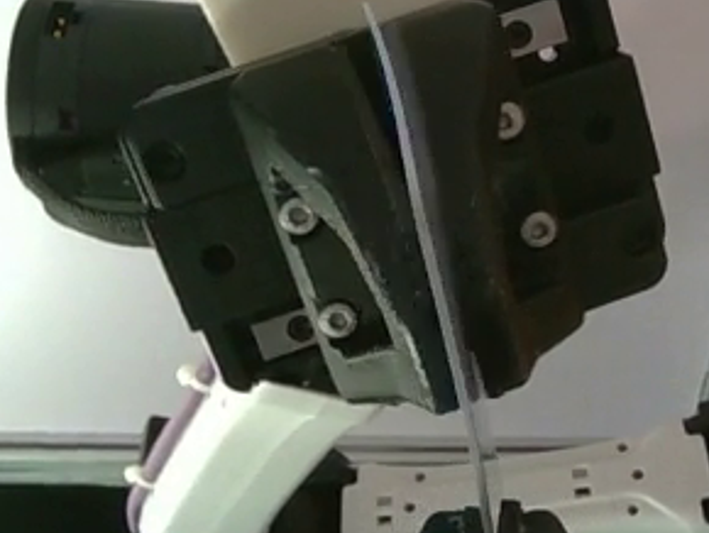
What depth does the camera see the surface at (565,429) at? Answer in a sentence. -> That's 88.9 cm.
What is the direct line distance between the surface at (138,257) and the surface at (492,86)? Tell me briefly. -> Just about 64.0 cm.
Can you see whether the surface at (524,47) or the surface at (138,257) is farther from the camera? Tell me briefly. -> Probably the surface at (138,257).
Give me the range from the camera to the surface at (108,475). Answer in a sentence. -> The depth is 86.9 cm.
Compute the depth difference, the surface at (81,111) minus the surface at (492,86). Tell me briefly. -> 10.6 cm more distance.
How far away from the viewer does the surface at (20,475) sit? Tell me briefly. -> About 86.6 cm.
